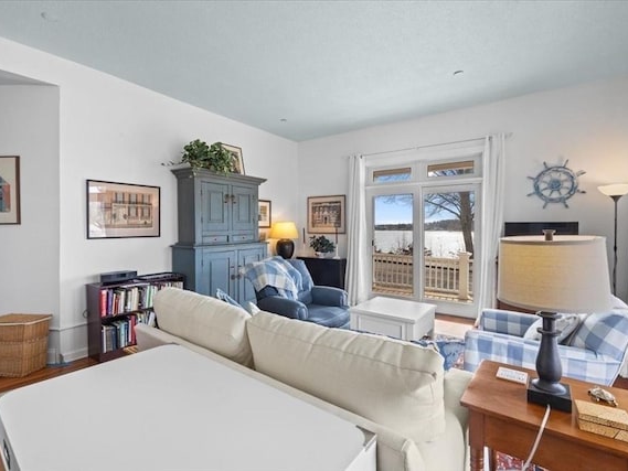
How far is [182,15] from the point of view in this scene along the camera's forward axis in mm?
2303

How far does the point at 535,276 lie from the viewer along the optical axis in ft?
3.50

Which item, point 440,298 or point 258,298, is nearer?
point 258,298

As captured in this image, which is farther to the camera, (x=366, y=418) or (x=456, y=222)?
(x=456, y=222)

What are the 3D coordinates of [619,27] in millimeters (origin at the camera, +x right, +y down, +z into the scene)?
(2369, -1616, 2447)

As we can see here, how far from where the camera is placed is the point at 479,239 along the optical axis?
4183 millimetres

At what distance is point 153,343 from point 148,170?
102 inches

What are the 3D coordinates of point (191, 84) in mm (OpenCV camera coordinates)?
(-1320, -1630, 3396)

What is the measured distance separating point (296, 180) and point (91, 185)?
330 cm

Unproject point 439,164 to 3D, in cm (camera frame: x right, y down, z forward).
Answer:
(179, -100, 448)

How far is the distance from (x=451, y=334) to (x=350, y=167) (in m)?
2.84

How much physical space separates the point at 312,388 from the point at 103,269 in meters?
3.04

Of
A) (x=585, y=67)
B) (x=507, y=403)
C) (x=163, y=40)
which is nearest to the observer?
(x=507, y=403)

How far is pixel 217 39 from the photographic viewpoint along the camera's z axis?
2587 mm

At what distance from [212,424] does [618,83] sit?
469 cm

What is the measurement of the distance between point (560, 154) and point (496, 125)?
782mm

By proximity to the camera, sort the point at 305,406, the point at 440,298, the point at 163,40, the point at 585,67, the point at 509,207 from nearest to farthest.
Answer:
the point at 305,406 < the point at 163,40 < the point at 585,67 < the point at 509,207 < the point at 440,298

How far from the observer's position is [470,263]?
4316 millimetres

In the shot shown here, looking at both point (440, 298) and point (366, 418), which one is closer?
point (366, 418)

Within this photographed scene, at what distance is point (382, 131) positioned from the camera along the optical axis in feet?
15.8

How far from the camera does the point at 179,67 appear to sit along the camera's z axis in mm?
3049

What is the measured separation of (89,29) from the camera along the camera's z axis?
245cm

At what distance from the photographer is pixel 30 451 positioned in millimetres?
702
